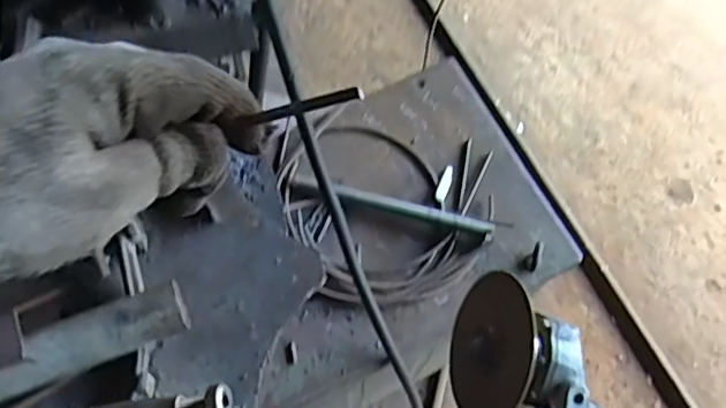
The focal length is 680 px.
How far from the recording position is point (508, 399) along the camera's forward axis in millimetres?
377

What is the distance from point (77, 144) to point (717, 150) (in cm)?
163.4

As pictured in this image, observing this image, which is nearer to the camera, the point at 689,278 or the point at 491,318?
the point at 491,318

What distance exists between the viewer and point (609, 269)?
1331 mm

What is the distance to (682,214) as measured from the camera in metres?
1.461

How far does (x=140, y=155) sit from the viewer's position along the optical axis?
9.94 inches

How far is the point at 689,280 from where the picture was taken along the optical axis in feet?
4.521

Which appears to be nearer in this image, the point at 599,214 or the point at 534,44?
the point at 599,214

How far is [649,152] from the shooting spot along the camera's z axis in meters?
1.527

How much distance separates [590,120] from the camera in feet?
5.086

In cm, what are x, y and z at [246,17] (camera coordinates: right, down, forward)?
(-10.8, -17.2, 62.8)

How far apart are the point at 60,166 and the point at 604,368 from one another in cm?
122.7

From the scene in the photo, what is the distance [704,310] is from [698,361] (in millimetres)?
107

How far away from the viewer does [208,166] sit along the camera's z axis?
273 mm

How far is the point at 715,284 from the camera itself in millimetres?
1381

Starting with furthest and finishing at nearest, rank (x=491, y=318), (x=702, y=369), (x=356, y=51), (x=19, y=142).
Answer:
(x=356, y=51), (x=702, y=369), (x=491, y=318), (x=19, y=142)

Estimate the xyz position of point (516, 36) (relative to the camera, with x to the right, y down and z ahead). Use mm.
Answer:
(376, -409, 1655)

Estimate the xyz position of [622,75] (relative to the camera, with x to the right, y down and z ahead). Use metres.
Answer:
(0.634, -0.313, 1.654)

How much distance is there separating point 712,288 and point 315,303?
3.182ft

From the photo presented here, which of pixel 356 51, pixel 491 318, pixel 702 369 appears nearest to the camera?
pixel 491 318

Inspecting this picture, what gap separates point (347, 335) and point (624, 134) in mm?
1027

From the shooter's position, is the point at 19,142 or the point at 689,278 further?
the point at 689,278

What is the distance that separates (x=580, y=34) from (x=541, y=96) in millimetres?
250
